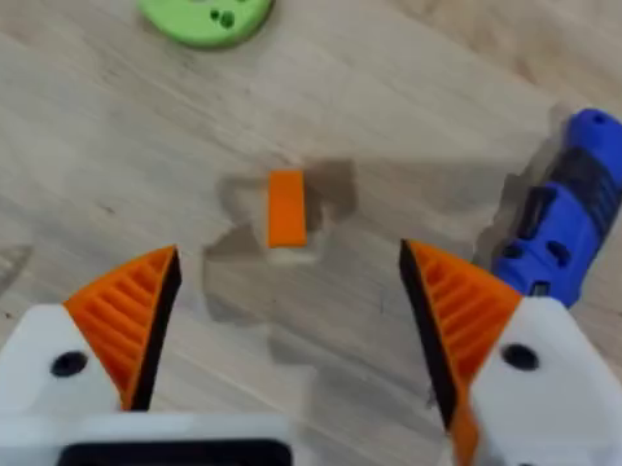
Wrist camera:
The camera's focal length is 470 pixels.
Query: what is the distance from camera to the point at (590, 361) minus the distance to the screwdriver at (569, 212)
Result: -17.7 centimeters.
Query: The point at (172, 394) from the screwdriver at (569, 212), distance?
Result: They're about 29.0 centimeters apart.
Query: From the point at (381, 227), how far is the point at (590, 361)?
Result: Straight line: 21.5 centimeters.
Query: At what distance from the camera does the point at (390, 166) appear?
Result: That's 32.7 centimeters.
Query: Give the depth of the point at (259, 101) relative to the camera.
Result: 32.0 centimeters.
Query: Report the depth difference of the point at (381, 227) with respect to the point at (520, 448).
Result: The gap is 22.8 centimeters.
